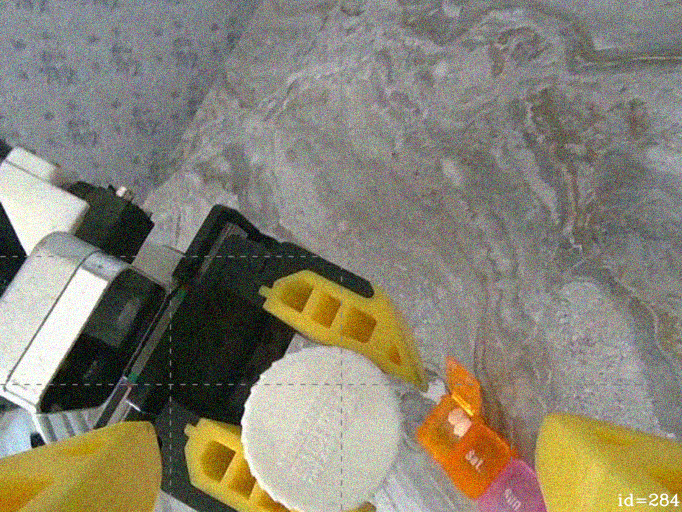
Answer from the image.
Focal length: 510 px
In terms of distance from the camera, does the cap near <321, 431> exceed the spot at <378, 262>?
No
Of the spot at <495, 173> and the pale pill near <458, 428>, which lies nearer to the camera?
The pale pill near <458, 428> is in front.
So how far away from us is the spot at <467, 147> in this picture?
The spot at <467, 147> sits about 41.9 cm away.
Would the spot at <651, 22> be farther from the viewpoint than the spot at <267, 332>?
Yes
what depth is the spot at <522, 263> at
35.8 cm, roughly.
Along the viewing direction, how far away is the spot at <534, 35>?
It's 41.6 cm away.
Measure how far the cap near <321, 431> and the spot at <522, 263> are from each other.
They're about 27.2 cm apart.
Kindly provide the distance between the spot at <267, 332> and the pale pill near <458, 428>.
approx 18.0 cm
